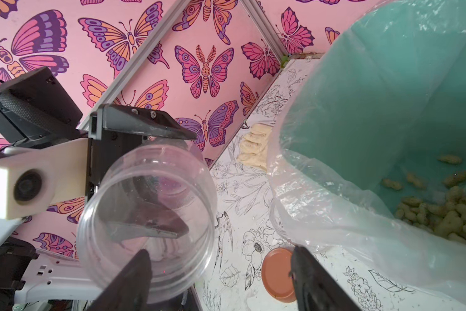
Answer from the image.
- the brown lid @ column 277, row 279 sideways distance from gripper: Right 103 mm
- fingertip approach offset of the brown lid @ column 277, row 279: 183 mm
